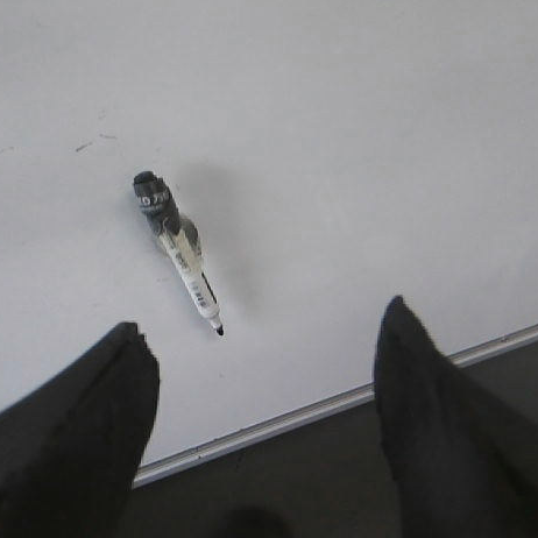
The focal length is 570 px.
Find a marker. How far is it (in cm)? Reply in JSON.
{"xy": [175, 229], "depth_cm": 35.9}
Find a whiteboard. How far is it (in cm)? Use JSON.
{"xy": [363, 142], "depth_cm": 39.7}
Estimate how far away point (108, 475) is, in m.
0.096
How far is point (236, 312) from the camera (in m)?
0.426
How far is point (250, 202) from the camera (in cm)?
39.5
